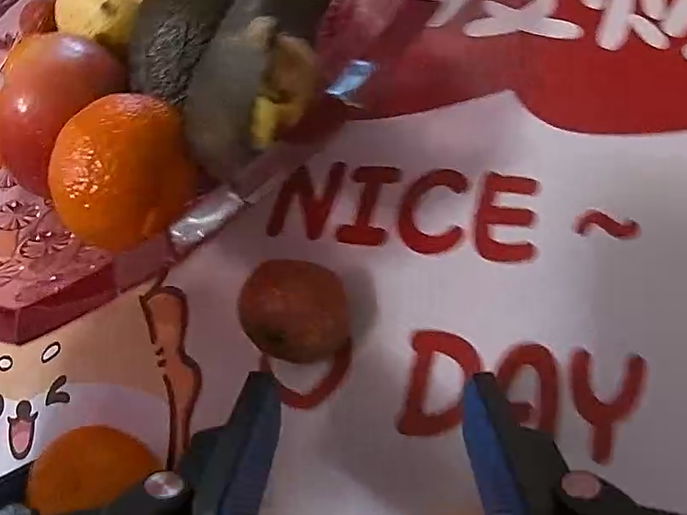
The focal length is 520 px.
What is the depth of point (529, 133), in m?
0.175
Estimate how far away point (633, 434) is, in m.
0.126
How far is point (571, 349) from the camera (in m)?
0.141
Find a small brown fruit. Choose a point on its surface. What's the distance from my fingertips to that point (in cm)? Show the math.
Where the fingertips would meet: pixel (374, 393), depth: about 12.9 cm
Small brown fruit: pixel (293, 309), depth: about 13.9 cm
Forward = object depth - fingertip depth = 13.9 - 12.9 = 1.0 cm
Right of the fingertips: about -2.2 cm
Down from the fingertips: about -2.0 cm
Total distance = sqrt(forward^2 + right^2 + down^2) = sqrt(1.0^2 + (-2.2)^2 + (-2.0)^2) = 3.1 cm
